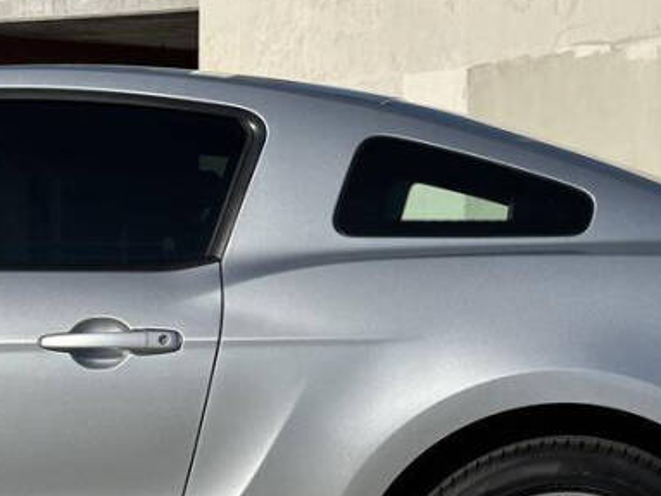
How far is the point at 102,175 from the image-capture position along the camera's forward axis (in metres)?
3.90

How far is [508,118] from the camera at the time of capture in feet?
31.7

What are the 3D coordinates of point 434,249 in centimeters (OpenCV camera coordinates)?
(23, 0, 377)

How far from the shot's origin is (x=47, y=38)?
1613 centimetres

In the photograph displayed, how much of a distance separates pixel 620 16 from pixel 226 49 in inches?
121

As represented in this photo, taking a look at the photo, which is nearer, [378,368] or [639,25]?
[378,368]

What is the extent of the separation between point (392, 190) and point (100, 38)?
12394 millimetres

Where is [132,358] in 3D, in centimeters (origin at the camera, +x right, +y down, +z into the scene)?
(-42, 23, 365)

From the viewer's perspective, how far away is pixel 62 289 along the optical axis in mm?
3725

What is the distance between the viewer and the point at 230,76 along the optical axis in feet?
13.5

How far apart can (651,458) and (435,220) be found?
0.72 m

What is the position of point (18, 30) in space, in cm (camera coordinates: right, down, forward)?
(-278, -193, 1572)

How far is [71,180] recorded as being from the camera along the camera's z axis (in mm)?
3909

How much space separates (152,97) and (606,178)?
105 cm

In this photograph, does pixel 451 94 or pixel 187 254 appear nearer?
pixel 187 254

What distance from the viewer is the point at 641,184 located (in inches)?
151

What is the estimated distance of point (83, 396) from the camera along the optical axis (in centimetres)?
363

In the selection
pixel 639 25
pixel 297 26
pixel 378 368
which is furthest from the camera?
pixel 297 26

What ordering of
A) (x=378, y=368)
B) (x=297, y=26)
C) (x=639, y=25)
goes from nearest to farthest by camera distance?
(x=378, y=368), (x=639, y=25), (x=297, y=26)

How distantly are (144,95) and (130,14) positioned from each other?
9.95 m

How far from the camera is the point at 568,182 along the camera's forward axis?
12.5 feet

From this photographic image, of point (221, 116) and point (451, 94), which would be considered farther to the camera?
point (451, 94)

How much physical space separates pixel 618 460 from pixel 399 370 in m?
0.50
